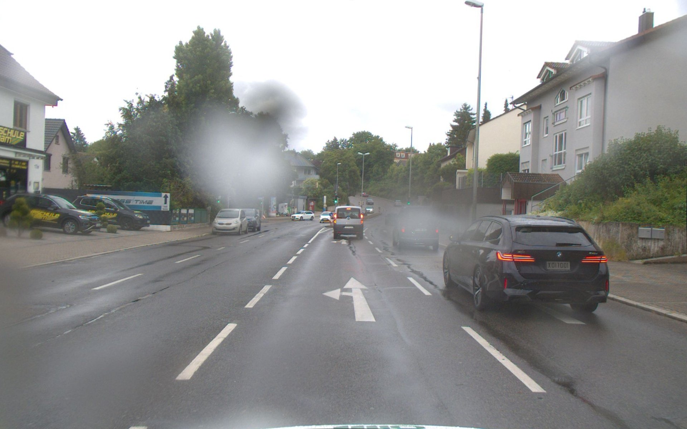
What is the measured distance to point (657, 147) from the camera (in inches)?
819

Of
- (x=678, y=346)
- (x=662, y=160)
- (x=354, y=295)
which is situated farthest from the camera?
(x=662, y=160)

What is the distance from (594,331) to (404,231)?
1630 centimetres

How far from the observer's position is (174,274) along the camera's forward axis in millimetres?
14086

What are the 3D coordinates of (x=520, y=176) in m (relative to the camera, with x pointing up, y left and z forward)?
(2.06, -10.77, 36.35)

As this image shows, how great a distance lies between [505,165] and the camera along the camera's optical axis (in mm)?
44199

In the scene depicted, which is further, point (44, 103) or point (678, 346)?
point (44, 103)

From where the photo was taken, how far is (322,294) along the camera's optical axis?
10852mm

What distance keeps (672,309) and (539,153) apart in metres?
33.0

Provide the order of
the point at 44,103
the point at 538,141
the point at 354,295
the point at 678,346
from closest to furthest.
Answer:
the point at 678,346 < the point at 354,295 < the point at 44,103 < the point at 538,141

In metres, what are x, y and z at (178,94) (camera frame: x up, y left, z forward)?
(9.36, 14.41, 48.80)

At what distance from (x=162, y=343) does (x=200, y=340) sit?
0.43m

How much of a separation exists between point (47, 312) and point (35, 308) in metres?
0.46

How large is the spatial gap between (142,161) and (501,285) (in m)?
32.2

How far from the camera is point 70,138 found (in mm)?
52255

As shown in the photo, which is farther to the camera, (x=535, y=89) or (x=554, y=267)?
(x=535, y=89)

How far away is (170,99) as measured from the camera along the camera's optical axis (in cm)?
4373

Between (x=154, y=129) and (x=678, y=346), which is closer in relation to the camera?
(x=678, y=346)

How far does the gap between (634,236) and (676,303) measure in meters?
9.12

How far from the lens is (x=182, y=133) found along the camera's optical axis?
41.8m

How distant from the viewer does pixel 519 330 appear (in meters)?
8.06

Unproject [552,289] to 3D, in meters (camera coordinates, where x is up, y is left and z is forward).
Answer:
(-1.06, -2.90, 8.23)

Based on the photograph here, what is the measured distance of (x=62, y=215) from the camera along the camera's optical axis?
25186 mm
